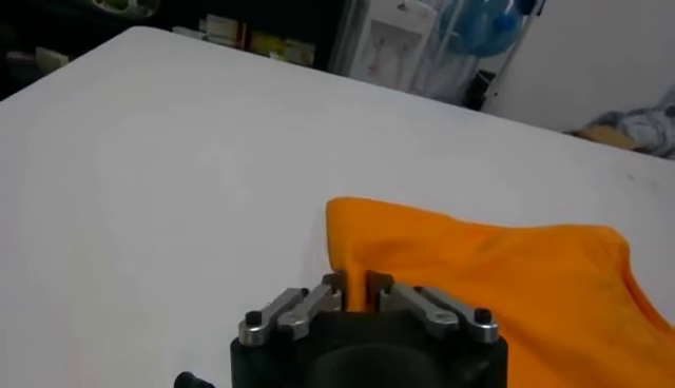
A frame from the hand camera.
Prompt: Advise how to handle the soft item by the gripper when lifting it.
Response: pinch it firmly by an edge and lift slowly

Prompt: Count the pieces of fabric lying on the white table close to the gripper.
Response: one

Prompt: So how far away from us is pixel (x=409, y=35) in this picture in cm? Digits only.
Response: 146.1

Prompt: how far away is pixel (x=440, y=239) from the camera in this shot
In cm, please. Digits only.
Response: 28.5

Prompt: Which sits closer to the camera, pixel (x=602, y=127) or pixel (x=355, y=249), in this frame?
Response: pixel (x=355, y=249)

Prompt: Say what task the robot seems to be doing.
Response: folding or moving a garment

